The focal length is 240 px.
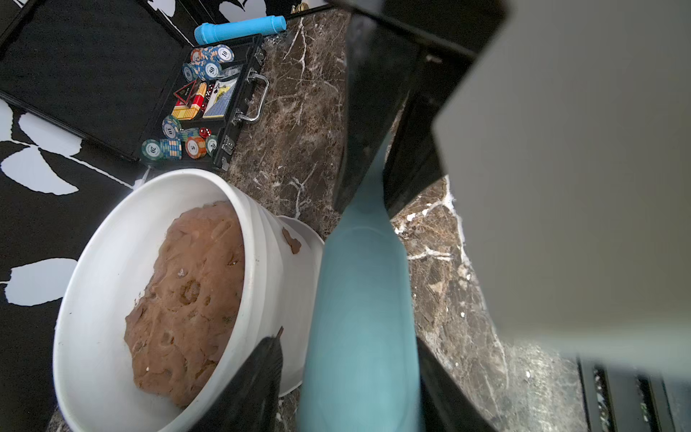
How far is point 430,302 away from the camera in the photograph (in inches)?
11.21

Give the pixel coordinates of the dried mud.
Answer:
(291,241)

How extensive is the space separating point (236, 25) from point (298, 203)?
46.6cm

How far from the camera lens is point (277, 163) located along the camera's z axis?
42.6 centimetres

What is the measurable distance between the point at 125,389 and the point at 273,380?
23.1cm

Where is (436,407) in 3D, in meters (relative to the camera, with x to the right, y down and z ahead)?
(0.025, 0.049, 0.064)

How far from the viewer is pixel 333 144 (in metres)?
0.406

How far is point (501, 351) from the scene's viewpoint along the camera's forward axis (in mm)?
251

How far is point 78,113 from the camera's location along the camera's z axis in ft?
1.397

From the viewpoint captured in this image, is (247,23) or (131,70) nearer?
(131,70)

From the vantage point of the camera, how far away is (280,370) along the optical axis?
9.8cm

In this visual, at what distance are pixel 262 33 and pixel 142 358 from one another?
0.608 meters

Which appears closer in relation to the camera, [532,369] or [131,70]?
[532,369]

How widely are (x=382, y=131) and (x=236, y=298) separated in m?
0.206

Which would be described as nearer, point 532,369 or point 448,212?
point 532,369

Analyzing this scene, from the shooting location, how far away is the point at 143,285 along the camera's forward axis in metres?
0.272

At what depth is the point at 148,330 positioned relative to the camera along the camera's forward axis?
24.4 cm

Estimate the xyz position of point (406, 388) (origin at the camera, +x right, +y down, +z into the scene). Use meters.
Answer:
(0.016, 0.042, 0.061)
